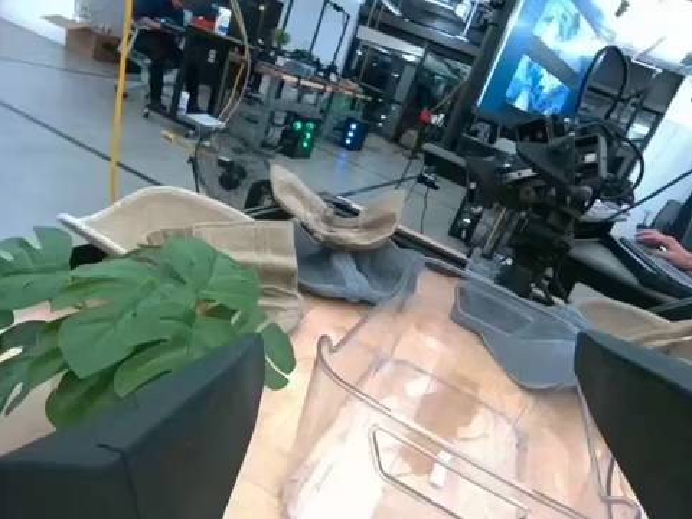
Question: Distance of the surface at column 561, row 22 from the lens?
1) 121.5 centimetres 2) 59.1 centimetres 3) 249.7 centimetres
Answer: 1

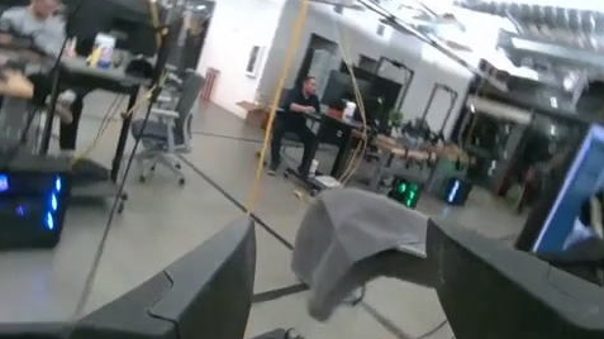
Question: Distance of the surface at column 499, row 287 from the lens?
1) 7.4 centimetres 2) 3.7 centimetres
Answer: 1

